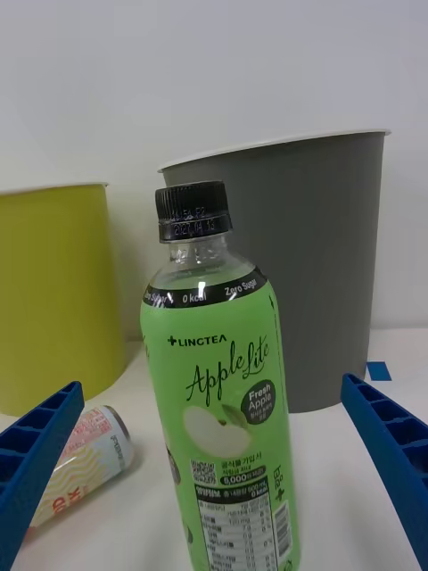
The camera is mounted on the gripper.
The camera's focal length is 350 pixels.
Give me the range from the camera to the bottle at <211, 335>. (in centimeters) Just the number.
13.2

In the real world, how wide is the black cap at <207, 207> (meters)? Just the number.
0.020

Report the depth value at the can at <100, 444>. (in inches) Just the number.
9.8

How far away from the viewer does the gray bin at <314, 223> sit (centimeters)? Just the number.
25.4

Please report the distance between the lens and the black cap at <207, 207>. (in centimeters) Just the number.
13.6

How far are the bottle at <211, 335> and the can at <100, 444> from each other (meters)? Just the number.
0.170

